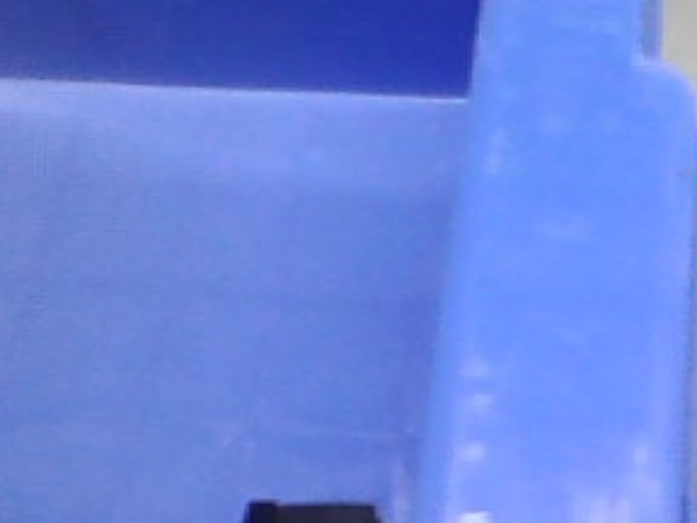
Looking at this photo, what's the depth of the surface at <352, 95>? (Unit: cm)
32.0 centimeters
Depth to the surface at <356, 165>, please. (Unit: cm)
31.2 centimeters
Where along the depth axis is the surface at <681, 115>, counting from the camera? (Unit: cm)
10.8 centimeters
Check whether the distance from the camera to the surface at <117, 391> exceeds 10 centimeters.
yes
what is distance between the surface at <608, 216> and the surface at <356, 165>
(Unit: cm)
20.9 centimeters
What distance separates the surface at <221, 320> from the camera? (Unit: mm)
298 millimeters
